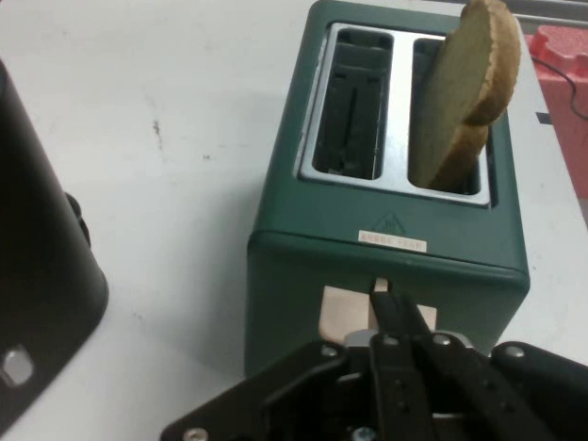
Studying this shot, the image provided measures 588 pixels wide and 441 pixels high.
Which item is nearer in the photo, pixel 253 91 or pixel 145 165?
pixel 145 165

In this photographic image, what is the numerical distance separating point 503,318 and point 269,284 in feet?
0.356

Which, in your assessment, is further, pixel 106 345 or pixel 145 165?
pixel 145 165

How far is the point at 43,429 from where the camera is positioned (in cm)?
34.0

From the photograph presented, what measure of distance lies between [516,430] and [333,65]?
0.281 m

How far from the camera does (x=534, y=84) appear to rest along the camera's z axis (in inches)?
23.88

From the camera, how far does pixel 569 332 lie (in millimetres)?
404

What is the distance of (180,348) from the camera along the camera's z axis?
379 millimetres

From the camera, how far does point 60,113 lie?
52.8 cm

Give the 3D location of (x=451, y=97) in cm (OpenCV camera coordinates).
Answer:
(8.5, -6.7, 31.0)

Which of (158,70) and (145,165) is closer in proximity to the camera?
(145,165)

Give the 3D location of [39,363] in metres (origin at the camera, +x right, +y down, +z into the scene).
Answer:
(-0.150, 0.084, 0.339)

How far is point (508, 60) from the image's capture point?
268mm

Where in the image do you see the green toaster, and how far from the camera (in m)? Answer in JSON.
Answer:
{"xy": [372, 249], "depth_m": 0.250}

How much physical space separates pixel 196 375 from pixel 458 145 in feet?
0.707

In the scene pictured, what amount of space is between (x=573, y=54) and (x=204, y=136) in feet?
2.573

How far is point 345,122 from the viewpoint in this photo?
1.353ft

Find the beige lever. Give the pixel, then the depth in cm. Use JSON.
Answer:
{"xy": [340, 317], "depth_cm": 24.4}

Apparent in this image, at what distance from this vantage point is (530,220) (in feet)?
1.557
